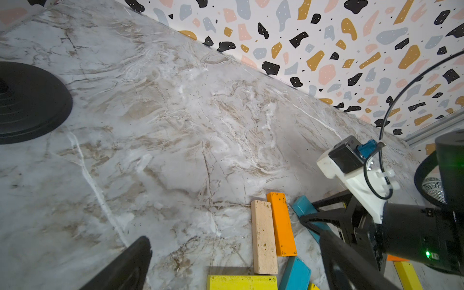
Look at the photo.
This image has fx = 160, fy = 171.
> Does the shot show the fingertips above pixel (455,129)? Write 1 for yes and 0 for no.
0
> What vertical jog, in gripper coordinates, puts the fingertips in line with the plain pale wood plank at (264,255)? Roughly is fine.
5 inches down
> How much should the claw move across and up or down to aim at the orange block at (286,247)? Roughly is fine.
3 inches to the right; 5 inches down
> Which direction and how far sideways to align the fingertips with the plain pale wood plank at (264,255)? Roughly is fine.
2 inches to the right
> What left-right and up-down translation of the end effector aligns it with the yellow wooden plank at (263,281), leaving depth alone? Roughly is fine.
2 inches to the right; 6 inches down
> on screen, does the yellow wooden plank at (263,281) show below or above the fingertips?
below
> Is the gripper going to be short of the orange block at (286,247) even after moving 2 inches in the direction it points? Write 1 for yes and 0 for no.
1
